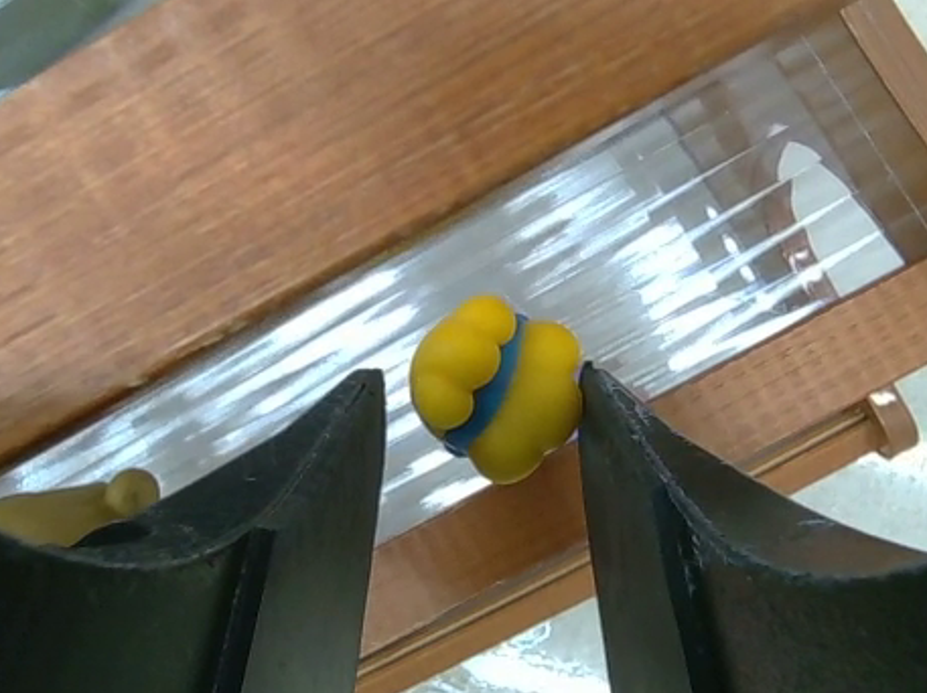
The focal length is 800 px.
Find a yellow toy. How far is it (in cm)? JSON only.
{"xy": [493, 375], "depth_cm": 13.4}
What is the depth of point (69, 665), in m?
0.04
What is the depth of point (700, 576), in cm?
6.3
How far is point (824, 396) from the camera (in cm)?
16.8
